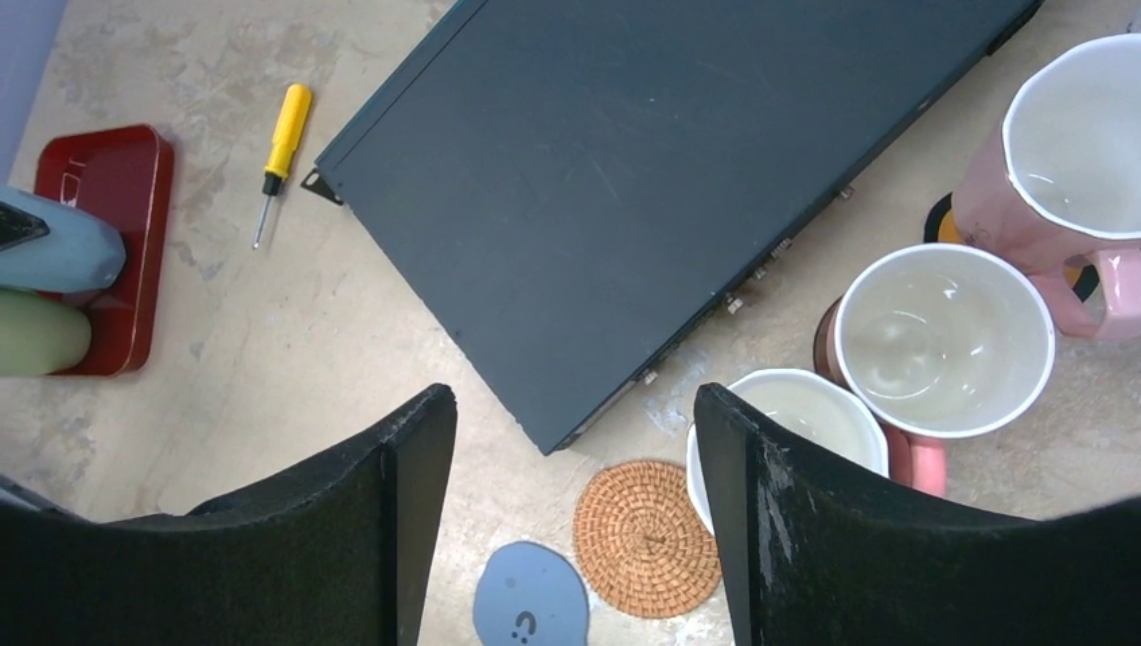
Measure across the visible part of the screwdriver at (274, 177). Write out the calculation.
True span ≈ 14.5 cm
Edges: (254, 248), (302, 85)
Span in pixels = √((302 - 254)² + (248 - 85)²) = 170 px
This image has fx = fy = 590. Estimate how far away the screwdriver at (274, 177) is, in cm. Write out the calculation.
Distance from the camera = focal length · true span / span in pixels = 590 · 14.5 / 170 = 50.3 cm
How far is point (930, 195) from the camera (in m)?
0.350
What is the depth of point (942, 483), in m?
0.249
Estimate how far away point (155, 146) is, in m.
0.558
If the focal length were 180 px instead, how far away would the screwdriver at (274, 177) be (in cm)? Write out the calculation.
Distance from the camera = focal length · true span / span in pixels = 180 · 14.5 / 170 = 15.4 cm
